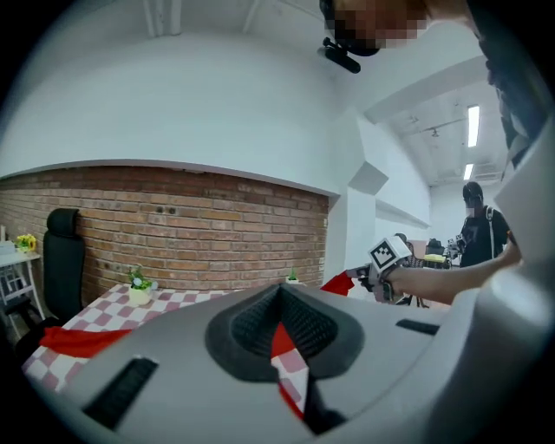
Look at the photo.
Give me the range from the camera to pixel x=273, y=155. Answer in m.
About 0.691 meters from the camera.
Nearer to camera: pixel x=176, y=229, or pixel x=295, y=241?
Pixel x=176, y=229 is closer to the camera.
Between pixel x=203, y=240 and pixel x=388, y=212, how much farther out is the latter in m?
Something like 0.874 meters.
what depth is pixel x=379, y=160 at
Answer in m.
Maybe 0.808 meters.
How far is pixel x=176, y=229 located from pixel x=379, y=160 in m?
Just about 1.437 meters.
